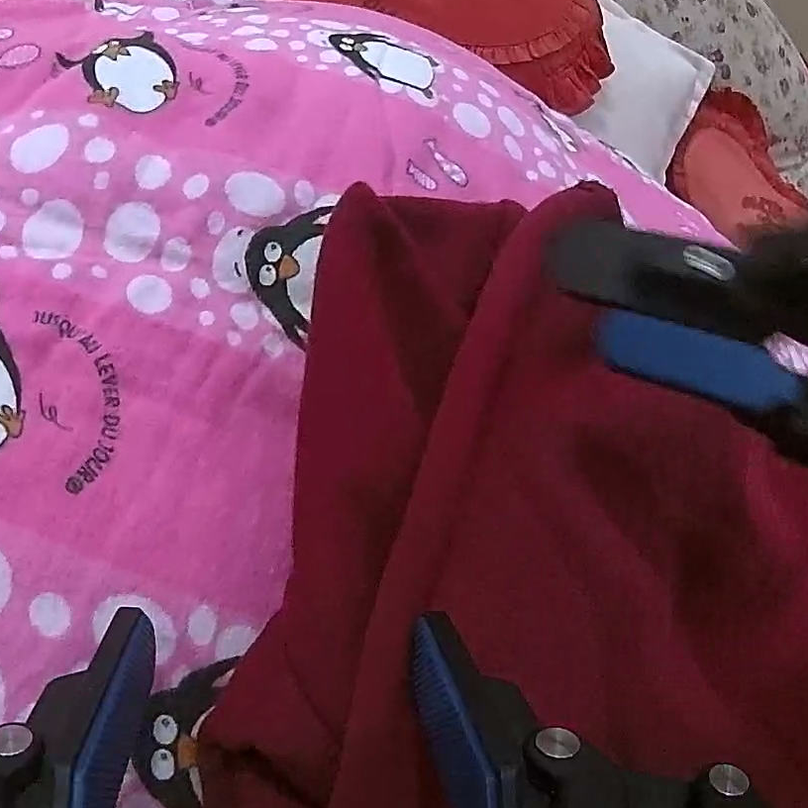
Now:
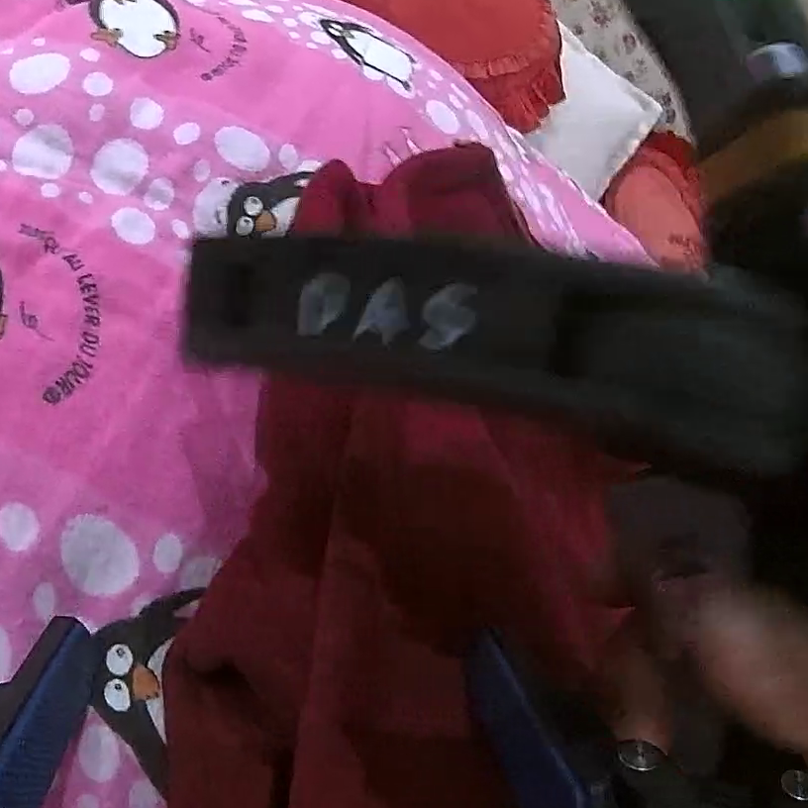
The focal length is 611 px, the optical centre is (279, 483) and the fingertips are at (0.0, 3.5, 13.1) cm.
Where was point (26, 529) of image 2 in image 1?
[58, 615]
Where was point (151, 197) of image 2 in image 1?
[167, 259]
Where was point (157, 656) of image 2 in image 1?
[198, 724]
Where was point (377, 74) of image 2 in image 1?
[395, 86]
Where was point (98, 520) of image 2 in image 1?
[130, 599]
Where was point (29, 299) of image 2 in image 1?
[47, 390]
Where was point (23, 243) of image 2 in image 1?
[37, 332]
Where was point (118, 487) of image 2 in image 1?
[147, 566]
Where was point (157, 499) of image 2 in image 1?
[188, 574]
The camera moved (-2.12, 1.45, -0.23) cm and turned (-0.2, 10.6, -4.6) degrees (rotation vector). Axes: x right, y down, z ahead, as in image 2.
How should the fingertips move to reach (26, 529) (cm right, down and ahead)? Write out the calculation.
Match in image 1: (58, 615)
Lens distortion: significant, but it mostly cancels in the depth
Corrected for the turn = (58, 615) rotated by (0.2, -10.6, 4.6) degrees = (-92, 600)
Parallax in x = -92 - 26 = -118 px
Pixels from centre = -92 - 279 = -371 px
Depth = (focal length × move right - pixels from centre × move ahead) / parallax = (611 × (-2.12) - (-371) × (-0.23)) / (-118) = (-1295.32 - 85.33) / (-118) = -1380.65 / (-118) = 11.7 cm
Right of the camera ≈ -5.2 cm
Down from the camera ≈ 0.9 cm
Offset = (right, down, depth) - fingertips = (-5.2, 0.9, 11.7) - (0.0, 3.5, 13.1) = (-5.2, -2.6, -1.4) cm
Between the fingers? no
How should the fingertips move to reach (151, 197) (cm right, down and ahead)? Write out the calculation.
Match in image 1: (167, 259)
Lens distortion: significant, but it mostly cancels in the depth
Corrected for the turn = (167, 259) rotated by (0.2, -10.6, 4.6) degrees = (64, 232)
Parallax in x = 64 - 151 = -87 px
Pixels from centre = 64 - 279 = -215 px
Depth = (focal length × move right - pixels from centre × move ahead) / parallax = (611 × (-2.12) - (-215) × (-0.23)) / (-87) = (-1295.32 - 49.45) / (-87) = -1344.77 / (-87) = 15.5 cm
Right of the camera ≈ -3.6 cm
Down from the camera ≈ -8.0 cm
Offset = (right, down, depth) - fingertips = (-3.6, -8.0, 15.5) - (0.0, 3.5, 13.1) = (-3.6, -11.5, 2.4) cm
Between the fingers? no
